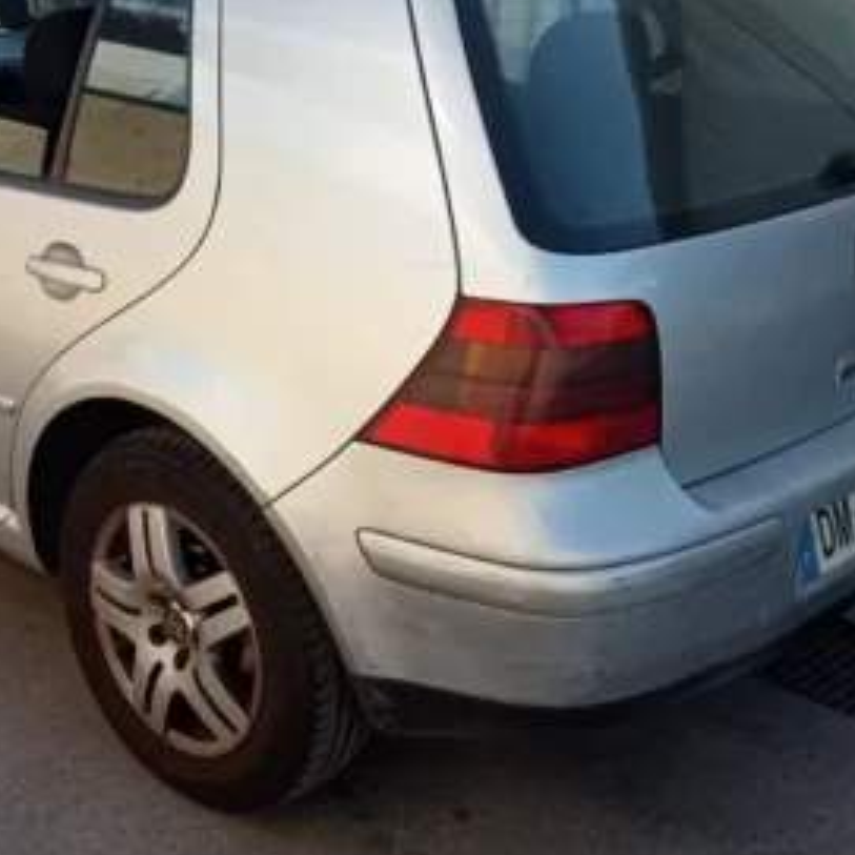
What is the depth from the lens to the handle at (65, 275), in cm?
244.2
